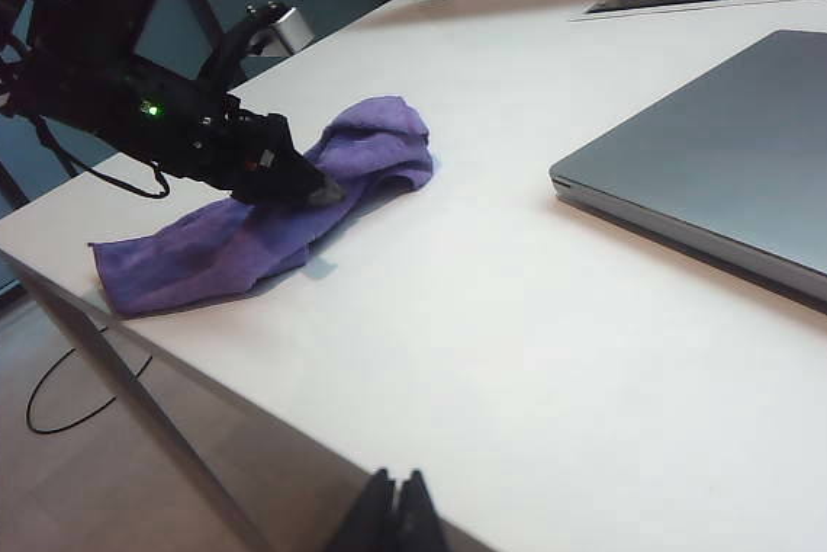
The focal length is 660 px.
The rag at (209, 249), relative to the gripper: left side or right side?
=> Left, that's it.
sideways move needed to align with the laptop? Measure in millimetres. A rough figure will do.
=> Estimate: 166 millimetres to the right.
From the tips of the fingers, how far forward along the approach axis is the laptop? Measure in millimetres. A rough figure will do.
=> Roughly 255 millimetres.
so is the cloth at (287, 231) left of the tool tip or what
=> yes
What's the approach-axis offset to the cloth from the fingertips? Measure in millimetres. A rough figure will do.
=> Roughly 336 millimetres ahead of the tips.
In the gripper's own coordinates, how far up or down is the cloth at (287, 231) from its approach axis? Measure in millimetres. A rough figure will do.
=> The gripper should go 157 millimetres down.
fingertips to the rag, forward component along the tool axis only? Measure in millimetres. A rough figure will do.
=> Approx. 358 millimetres.
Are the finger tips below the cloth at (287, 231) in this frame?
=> Yes.
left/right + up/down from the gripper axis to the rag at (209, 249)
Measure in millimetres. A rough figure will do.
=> Go 190 millimetres to the left and 186 millimetres down.
